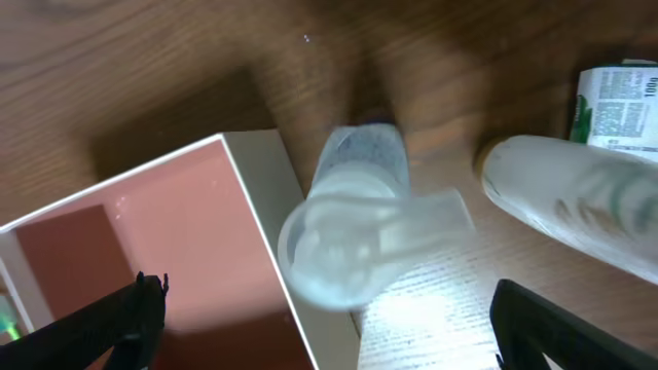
The forward offset of the green-and-white Dettol packet from the gripper's fingertips along the approach axis is 11.9 cm.
Depth aside, aligning with the green-and-white Dettol packet needs a move of 16.8 cm right and 2.4 cm up.
